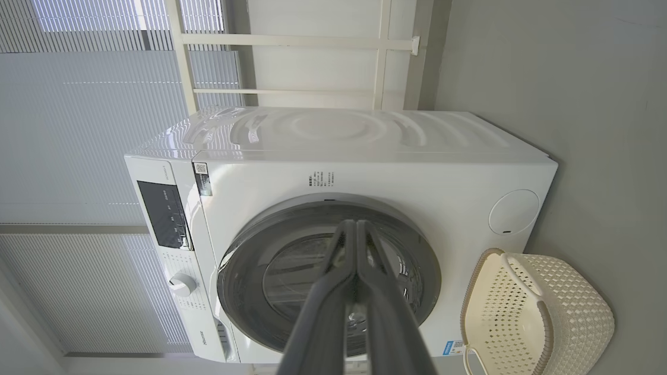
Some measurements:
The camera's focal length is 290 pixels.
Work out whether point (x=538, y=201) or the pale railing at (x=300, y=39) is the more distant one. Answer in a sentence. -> Comparing how far point (x=538, y=201) and the pale railing at (x=300, y=39) are from the camera, the farther is the pale railing at (x=300, y=39).
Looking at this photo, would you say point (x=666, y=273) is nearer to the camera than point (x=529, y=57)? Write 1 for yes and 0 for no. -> 1
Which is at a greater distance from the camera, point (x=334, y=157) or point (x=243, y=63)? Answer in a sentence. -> Between point (x=334, y=157) and point (x=243, y=63), the object deeper in the scene is point (x=243, y=63).
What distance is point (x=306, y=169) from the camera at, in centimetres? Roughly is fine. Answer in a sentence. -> From the lens, point (x=306, y=169) is about 49 cm away.
